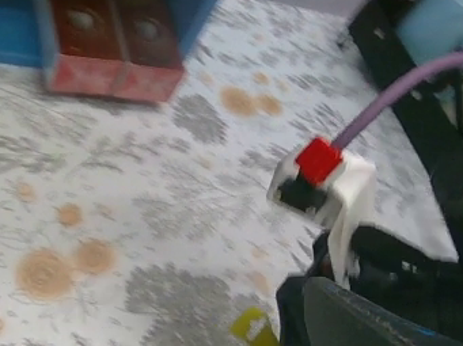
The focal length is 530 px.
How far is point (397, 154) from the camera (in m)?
0.608
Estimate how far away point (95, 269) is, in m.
0.392
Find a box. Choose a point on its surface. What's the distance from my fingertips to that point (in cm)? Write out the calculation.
Where the fingertips would meet: at (147, 287), depth ≈ 14.9 cm
Box: at (83, 59), depth ≈ 42.4 cm
Ahead = object depth − fingertip depth = 42.4 − 14.9 = 27.5 cm
Right of the fingertips ≈ -5.3 cm
Down from the fingertips ≈ -14.9 cm
Total distance = √(ahead² + right² + down²) = √(27.5² + (-5.3)² + (-14.9)²) = 31.7 cm
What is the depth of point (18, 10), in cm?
47.9
